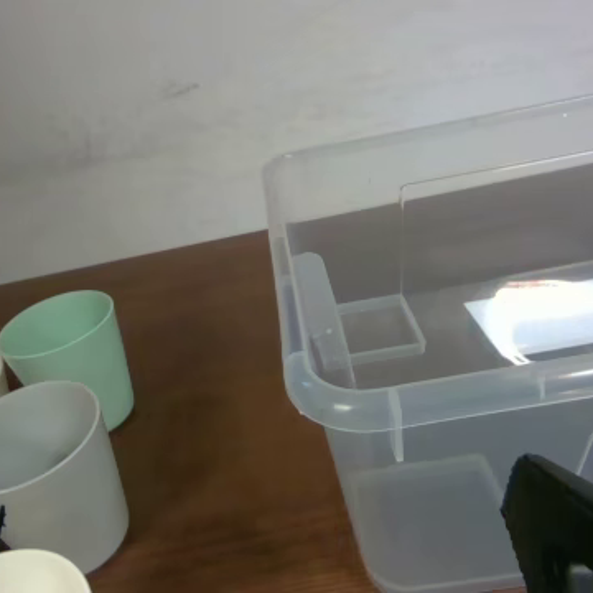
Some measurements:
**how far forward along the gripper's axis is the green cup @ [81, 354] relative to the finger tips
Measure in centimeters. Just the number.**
20.6

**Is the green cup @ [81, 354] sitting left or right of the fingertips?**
left

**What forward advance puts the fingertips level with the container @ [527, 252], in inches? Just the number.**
12.7

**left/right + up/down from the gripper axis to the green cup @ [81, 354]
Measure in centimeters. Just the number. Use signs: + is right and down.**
(-10.7, 10.2)

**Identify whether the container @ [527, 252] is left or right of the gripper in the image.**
right

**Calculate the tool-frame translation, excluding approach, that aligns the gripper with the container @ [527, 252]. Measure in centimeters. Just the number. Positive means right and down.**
(21.3, 8.1)

